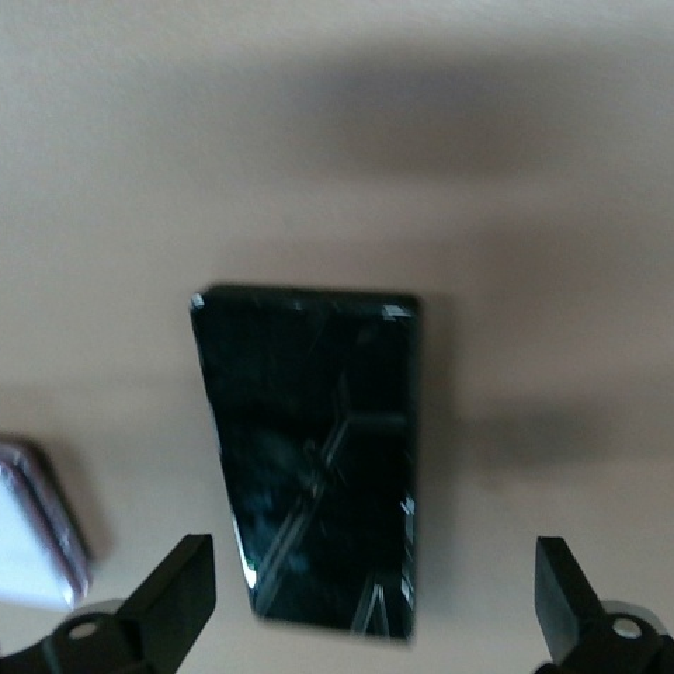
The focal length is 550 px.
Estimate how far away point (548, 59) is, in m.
0.129
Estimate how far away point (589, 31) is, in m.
0.125
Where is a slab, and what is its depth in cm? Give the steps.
Location: (315, 464)
Edge pixels: (220, 461), (415, 465)
Apparent span = sqrt((415 - 220)^2 + (465 - 461)^2) = 195 px
Physical span ≈ 7.0 cm
Distance = focal length * physical span / apparent span = 550 * 7.0 / 195 = 19.7 cm
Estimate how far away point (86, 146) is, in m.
0.155
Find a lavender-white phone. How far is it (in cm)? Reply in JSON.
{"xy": [6, 513], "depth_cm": 21.5}
